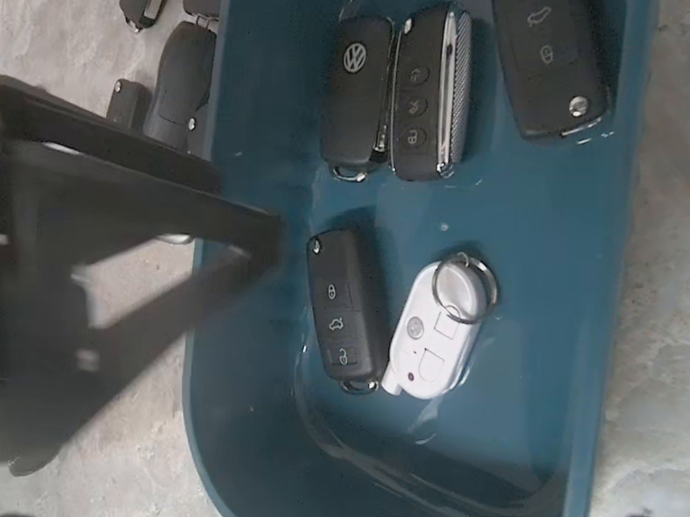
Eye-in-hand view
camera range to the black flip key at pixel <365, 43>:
10 inches
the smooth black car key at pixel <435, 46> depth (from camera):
9 inches
